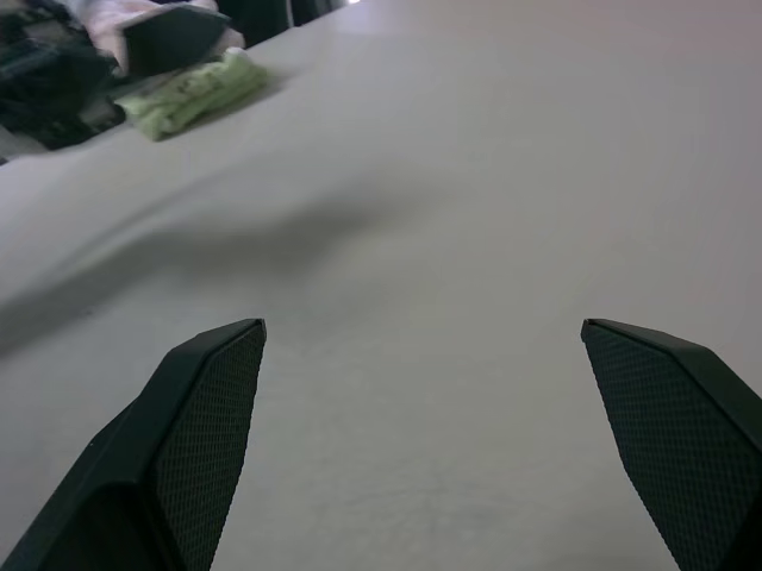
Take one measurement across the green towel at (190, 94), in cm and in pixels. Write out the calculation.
Real size ≈ 14.4 cm
Edges: (133, 123), (254, 63)
Size in the image = √((254 - 133)² + (123 - 63)²) = 135 px
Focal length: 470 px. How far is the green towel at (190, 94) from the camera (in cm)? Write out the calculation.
Distance = focal length × real size / size in the image = 470 × 14.4 / 135 = 50.1 cm
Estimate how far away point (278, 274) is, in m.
0.276
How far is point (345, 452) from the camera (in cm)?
18.0
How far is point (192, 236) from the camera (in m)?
0.329
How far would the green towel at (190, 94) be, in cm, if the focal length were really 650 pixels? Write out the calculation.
Distance = focal length × real size / size in the image = 650 × 14.4 / 135 = 69.3 cm
